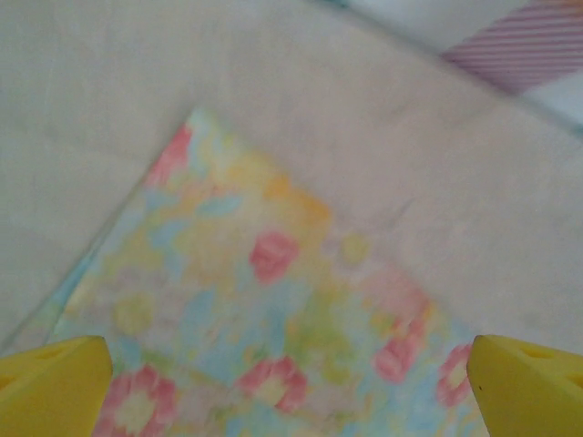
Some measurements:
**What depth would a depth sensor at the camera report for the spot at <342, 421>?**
The spot at <342, 421> sits about 24.7 centimetres away.

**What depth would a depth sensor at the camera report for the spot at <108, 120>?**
The spot at <108, 120> sits about 19.5 centimetres away.

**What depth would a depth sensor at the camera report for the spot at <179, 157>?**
The spot at <179, 157> sits about 20.9 centimetres away.

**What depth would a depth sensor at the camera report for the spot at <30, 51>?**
The spot at <30, 51> sits about 18.2 centimetres away.

